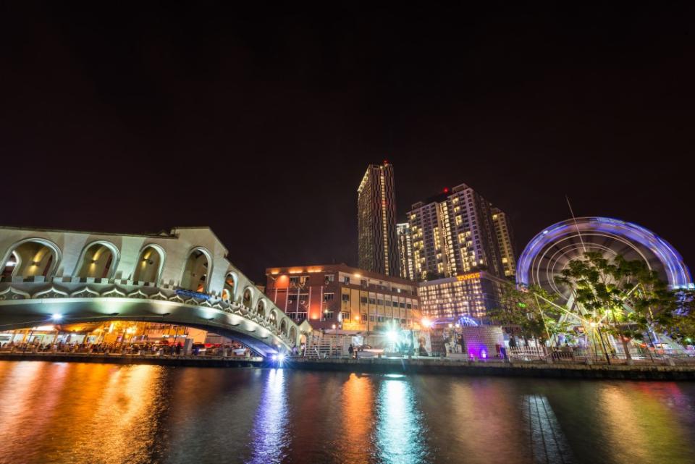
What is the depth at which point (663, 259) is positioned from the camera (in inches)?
1407

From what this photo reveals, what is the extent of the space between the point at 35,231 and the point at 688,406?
35.8m

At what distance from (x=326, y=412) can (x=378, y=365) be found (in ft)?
61.9

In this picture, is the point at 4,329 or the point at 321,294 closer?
the point at 4,329

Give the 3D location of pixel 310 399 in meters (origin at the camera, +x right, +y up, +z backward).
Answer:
(-2.10, -9.64, -16.45)

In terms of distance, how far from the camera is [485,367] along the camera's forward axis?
26797 mm

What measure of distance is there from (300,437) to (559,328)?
40.2 metres

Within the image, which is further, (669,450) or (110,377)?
(110,377)

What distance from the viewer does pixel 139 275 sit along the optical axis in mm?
22188

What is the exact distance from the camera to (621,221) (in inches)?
1523

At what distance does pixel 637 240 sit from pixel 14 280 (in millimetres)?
60471

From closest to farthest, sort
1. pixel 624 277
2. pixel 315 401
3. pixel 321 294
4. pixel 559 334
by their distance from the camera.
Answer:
pixel 315 401 → pixel 624 277 → pixel 559 334 → pixel 321 294

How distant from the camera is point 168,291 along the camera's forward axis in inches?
834

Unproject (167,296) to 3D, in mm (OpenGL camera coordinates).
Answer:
(-13182, -4721, -21016)

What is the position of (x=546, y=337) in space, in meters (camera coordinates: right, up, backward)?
(28.65, -15.24, -41.34)

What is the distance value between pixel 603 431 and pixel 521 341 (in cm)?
4729

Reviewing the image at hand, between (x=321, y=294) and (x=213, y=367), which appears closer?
(x=213, y=367)

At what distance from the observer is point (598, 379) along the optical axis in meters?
23.7

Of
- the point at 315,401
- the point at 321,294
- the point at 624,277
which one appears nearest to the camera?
the point at 315,401

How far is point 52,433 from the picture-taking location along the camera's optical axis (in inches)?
396

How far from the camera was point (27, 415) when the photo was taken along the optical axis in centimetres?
1257

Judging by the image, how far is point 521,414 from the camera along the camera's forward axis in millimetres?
12727

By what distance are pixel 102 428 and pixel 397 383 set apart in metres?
18.5
